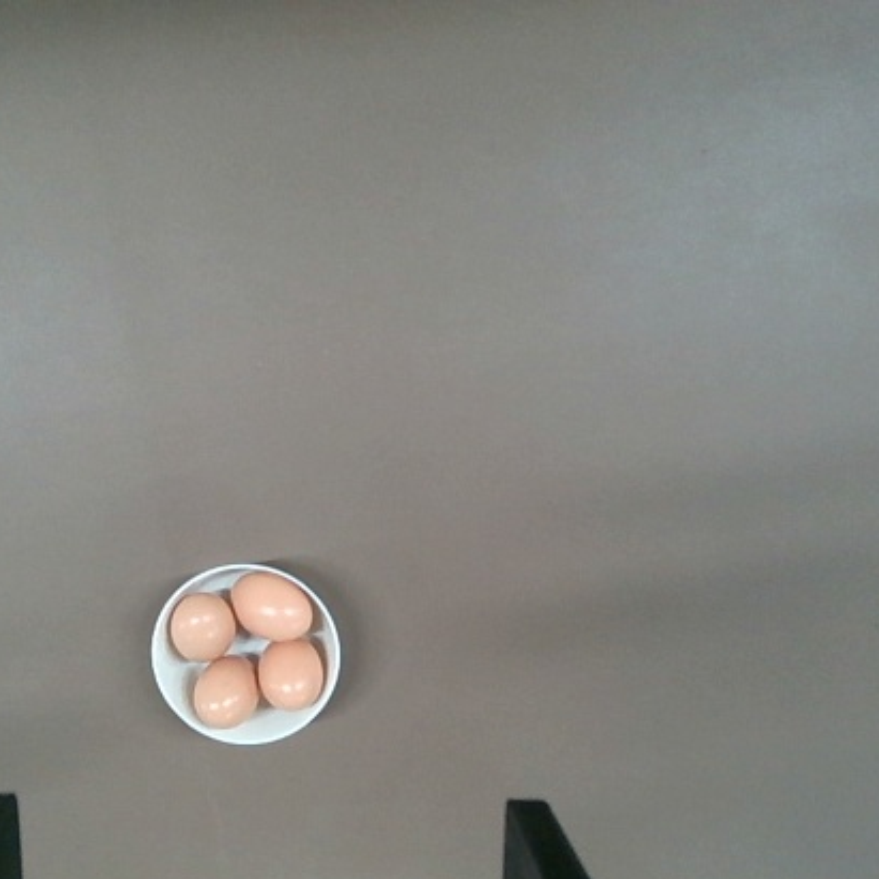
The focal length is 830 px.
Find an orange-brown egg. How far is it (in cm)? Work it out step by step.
Position in the image: (225, 700)
Endpoints: (225, 657), (225, 728)
Size in the image = 728 - 657 = 71 px
True size ≈ 4.4 cm
Distance = focal length · true size / size in the image = 830 · 4.4 / 71 = 51.4 cm
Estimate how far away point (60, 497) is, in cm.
55.5
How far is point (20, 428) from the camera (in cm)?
54.8
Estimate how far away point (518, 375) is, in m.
0.54
